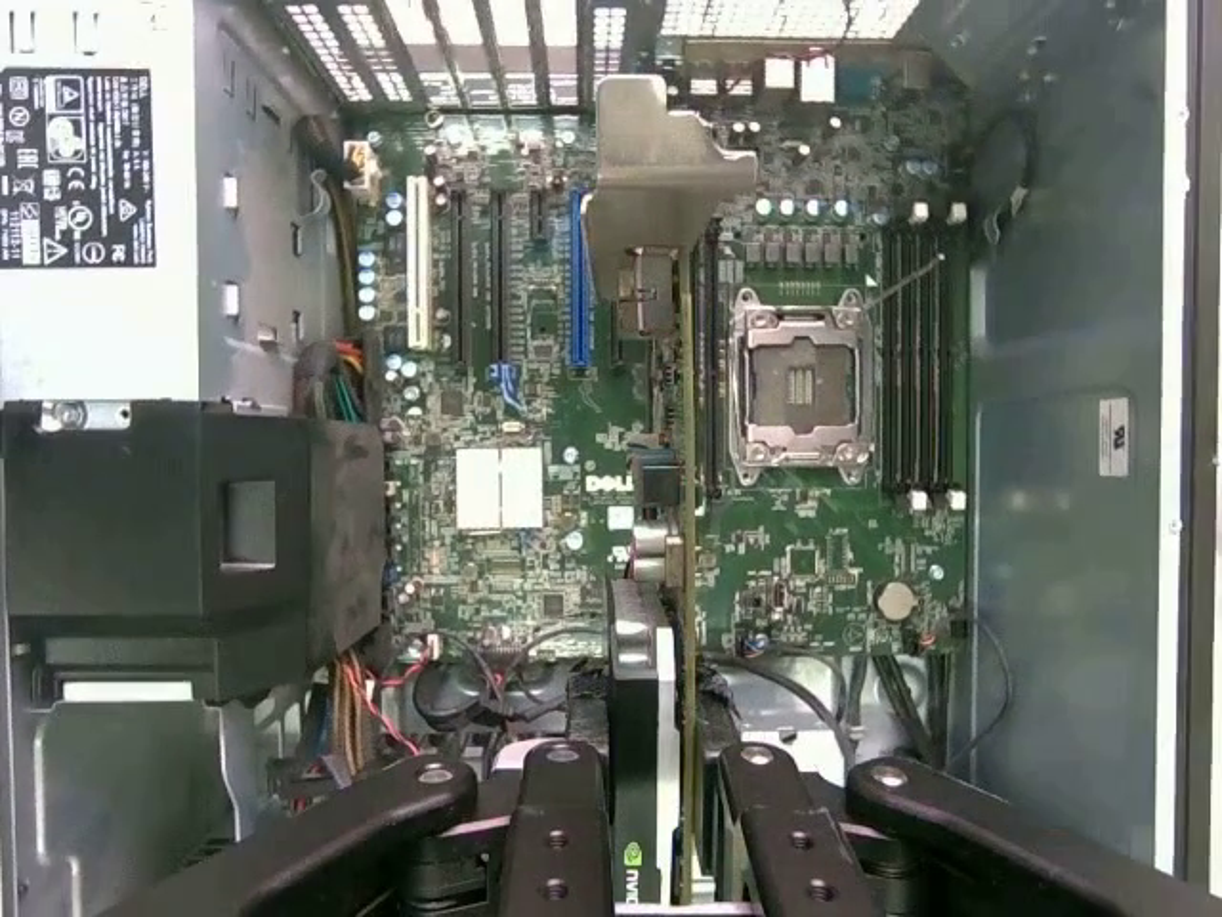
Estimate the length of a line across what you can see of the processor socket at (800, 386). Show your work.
True size ≈ 8.3 cm
Endpoints: (800, 308), (800, 467)
Size in the image = 467 - 308 = 159 px
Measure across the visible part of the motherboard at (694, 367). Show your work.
True size ≈ 30.5 cm
Endpoints: (379, 372), (965, 364)
Size in the image = √((965 - 379)² + (372 - 364)²) = 586 px
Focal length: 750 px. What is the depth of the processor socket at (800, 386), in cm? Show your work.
Depth = focal length × true size / size in the image = 750 × 8.3 / 159 = 39.2 cm
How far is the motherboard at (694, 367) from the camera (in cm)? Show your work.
Depth = focal length × true size / size in the image = 750 × 30.5 / 586 = 39.0 cm
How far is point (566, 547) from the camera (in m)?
0.392
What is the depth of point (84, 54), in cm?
23.9
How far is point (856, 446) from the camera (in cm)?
39.4
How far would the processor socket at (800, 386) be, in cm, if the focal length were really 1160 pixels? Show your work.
Depth = focal length × true size / size in the image = 1160 × 8.3 / 159 = 60.6 cm
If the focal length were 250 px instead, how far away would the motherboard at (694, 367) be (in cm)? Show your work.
Depth = focal length × true size / size in the image = 250 × 30.5 / 586 = 13.0 cm
